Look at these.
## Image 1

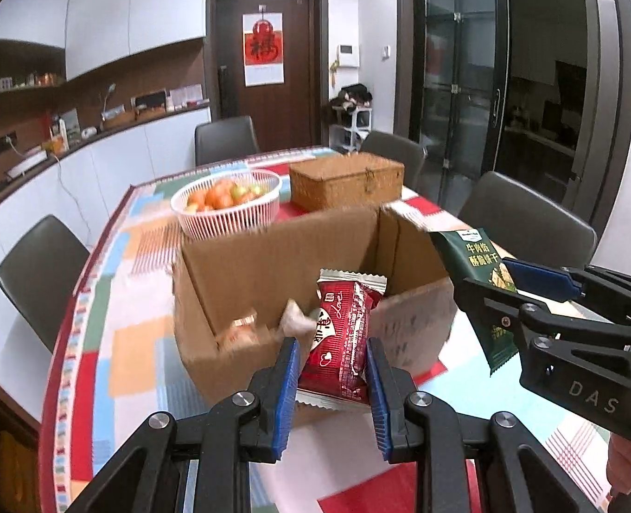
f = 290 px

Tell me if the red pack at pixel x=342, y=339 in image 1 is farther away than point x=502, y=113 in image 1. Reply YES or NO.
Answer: NO
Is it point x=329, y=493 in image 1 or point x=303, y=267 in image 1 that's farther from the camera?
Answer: point x=303, y=267 in image 1
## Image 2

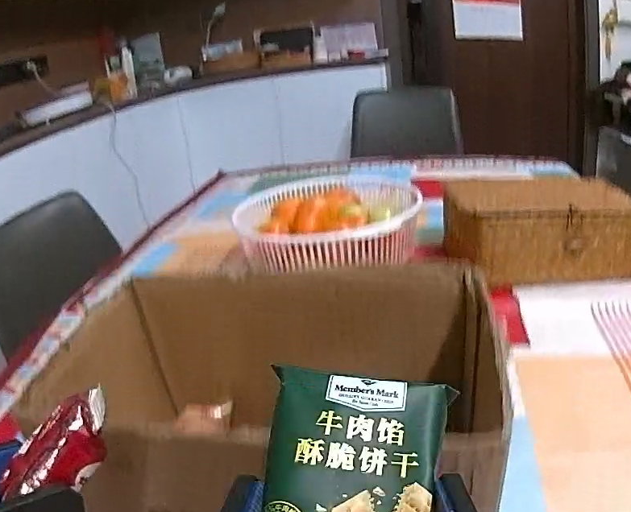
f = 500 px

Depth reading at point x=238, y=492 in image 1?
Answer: 4.5 cm
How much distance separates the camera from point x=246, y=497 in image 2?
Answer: 9.9 cm
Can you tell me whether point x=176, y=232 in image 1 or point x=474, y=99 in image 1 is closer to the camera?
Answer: point x=176, y=232 in image 1
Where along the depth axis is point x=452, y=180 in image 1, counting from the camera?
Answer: 165.1 cm
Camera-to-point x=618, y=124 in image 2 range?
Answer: 189.3 cm
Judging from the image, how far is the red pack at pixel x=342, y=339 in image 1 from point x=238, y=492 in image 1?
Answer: 7.3 cm
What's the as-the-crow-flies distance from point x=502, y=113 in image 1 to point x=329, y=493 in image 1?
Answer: 163.0 cm
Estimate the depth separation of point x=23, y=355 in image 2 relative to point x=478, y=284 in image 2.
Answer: 28.8 cm
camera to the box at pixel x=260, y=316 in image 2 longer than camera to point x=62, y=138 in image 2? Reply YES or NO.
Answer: NO
